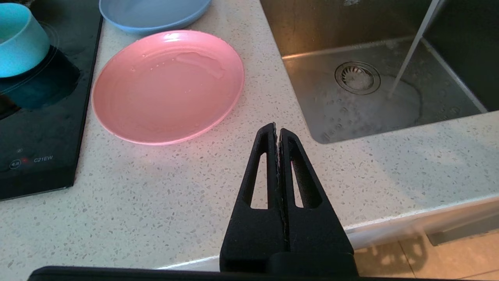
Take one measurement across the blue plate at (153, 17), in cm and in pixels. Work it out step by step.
Actual size ≈ 15.3 cm
Opposite edges: (104, 17), (199, 17)
Size in pixels = 199 - 104 = 95 px
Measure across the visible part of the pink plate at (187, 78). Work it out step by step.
Actual size ≈ 20.0 cm
Opposite edges: (98, 119), (238, 56)
Size in pixels = sqrt((238 - 98)^2 + (119 - 56)^2) = 154 px
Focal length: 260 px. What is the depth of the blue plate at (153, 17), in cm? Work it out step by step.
Depth = focal length * actual size / size in pixels = 260 * 15.3 / 95 = 41.9 cm
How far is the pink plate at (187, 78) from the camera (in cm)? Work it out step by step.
Depth = focal length * actual size / size in pixels = 260 * 20.0 / 154 = 33.8 cm
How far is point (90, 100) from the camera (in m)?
0.37
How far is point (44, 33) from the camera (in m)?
0.38
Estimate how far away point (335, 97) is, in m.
0.63
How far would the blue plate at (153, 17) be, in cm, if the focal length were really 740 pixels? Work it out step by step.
Depth = focal length * actual size / size in pixels = 740 * 15.3 / 95 = 119.2 cm
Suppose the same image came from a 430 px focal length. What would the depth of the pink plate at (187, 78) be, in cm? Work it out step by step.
Depth = focal length * actual size / size in pixels = 430 * 20.0 / 154 = 55.8 cm
